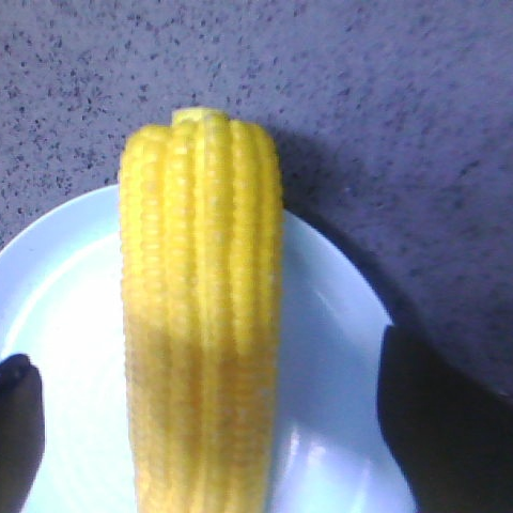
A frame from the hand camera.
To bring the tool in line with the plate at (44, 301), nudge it left.
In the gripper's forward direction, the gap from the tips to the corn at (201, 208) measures 4 cm.
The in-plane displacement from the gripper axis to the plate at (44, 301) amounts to 7 cm left and 3 cm down.
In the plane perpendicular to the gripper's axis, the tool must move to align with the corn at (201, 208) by 0 cm left and 3 cm up.
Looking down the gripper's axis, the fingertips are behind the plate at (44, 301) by 10 cm.
